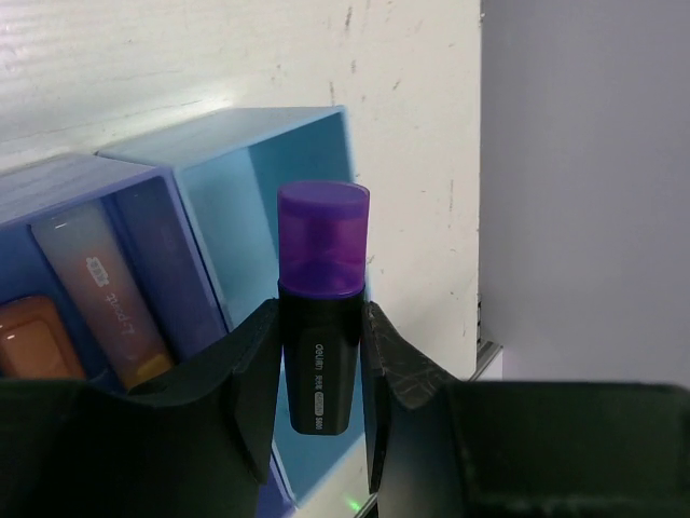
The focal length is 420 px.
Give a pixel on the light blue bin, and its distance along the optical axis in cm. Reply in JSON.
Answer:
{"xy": [259, 206], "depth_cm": 22.6}

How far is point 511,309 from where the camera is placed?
540 mm

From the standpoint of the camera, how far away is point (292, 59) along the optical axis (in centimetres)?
22.4

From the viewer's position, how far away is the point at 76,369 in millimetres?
164

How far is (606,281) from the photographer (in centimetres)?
44.4

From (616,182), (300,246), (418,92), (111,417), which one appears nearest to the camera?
(111,417)

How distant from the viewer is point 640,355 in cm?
45.7

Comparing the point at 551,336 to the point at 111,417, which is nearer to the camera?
the point at 111,417

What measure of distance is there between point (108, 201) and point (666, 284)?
1.565 feet

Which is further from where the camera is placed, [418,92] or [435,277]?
[435,277]

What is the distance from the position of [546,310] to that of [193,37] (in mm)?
478

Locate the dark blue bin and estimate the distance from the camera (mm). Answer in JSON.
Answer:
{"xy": [146, 221], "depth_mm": 146}

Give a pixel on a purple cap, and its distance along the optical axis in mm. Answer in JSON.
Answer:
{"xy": [321, 243], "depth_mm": 118}

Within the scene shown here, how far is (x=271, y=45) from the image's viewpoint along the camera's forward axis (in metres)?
0.213

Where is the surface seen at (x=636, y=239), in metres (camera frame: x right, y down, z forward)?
(0.290, -0.023, 0.405)

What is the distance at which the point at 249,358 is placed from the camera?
95mm

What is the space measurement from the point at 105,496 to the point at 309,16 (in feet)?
0.785

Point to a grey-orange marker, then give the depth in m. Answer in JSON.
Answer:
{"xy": [96, 286], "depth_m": 0.164}

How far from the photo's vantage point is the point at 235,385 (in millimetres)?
84

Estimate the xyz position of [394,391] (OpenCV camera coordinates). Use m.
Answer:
(0.010, 0.021, 0.070)

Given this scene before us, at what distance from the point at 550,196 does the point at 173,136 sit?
1.309 feet
